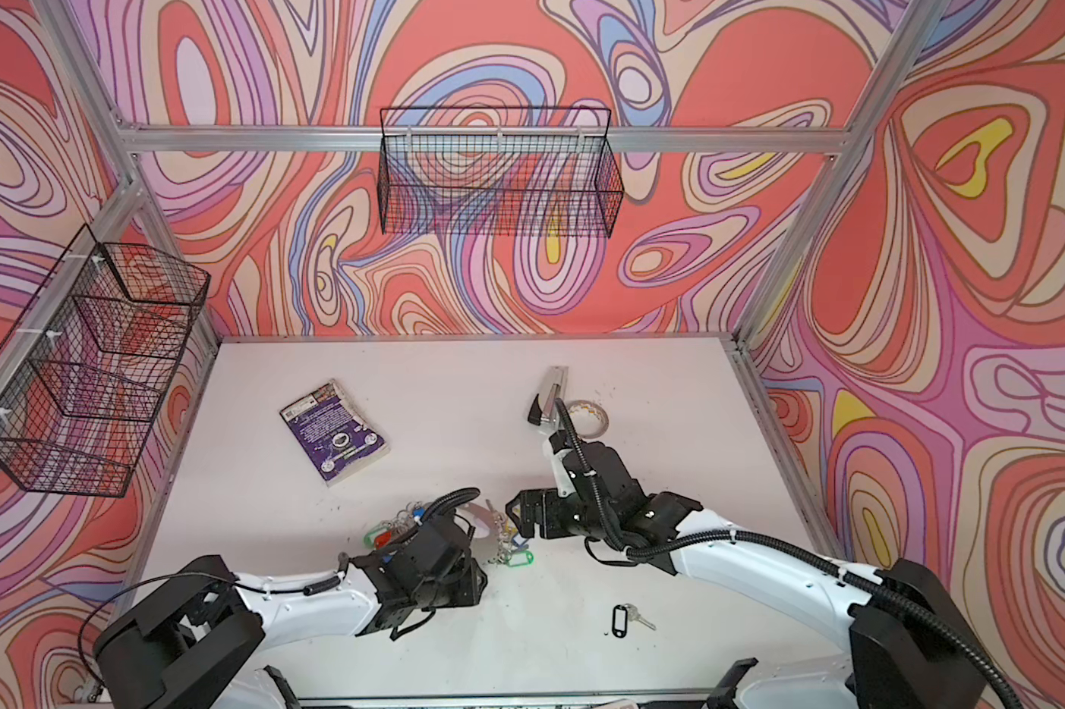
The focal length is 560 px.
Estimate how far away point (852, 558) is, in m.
0.960
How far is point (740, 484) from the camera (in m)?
1.015
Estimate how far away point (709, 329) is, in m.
1.293
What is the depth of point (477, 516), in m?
0.960
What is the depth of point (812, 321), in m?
1.057
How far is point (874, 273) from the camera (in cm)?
89.6
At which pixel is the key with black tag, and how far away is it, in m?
(622, 614), 0.856 m
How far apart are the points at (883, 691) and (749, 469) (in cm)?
64.3
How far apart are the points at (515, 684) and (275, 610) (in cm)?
45.9
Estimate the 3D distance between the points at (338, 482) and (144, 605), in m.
0.541
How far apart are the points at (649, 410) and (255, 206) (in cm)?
86.2
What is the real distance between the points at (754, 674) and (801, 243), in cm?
81.8
